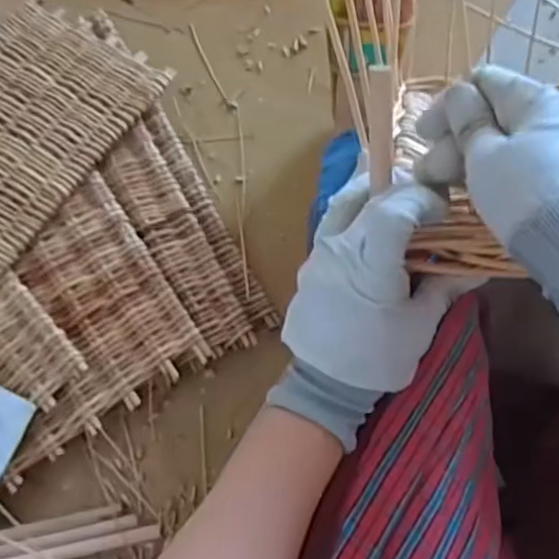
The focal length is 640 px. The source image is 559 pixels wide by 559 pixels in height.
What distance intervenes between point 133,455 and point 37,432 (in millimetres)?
111

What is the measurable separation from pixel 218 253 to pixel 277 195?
0.379 feet

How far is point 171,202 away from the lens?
0.834 metres

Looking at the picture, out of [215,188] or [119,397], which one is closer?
[119,397]

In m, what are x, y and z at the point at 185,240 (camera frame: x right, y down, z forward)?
(-0.117, -0.050, 0.822)

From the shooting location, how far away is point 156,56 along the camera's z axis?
91.8 cm

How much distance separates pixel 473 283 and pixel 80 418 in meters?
0.533

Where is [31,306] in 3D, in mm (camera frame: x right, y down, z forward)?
(-284, 30, 774)

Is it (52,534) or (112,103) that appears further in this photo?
(112,103)

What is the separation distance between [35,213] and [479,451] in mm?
609

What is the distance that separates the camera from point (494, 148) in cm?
31.0

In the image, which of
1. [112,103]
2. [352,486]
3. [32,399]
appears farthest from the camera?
[112,103]

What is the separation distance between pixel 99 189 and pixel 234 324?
0.789 feet

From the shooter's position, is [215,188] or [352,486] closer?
[352,486]

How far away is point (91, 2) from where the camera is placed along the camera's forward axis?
0.931m

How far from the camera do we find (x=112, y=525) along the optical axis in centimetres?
76.4

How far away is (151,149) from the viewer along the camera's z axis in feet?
2.803

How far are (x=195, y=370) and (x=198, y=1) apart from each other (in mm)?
535

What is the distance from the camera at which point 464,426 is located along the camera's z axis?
404 mm

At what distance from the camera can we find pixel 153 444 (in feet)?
2.622

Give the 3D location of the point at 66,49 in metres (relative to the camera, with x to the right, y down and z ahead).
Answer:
(-0.281, -0.306, 0.874)

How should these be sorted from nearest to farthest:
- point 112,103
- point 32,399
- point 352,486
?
1. point 352,486
2. point 32,399
3. point 112,103

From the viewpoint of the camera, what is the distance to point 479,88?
34.2cm
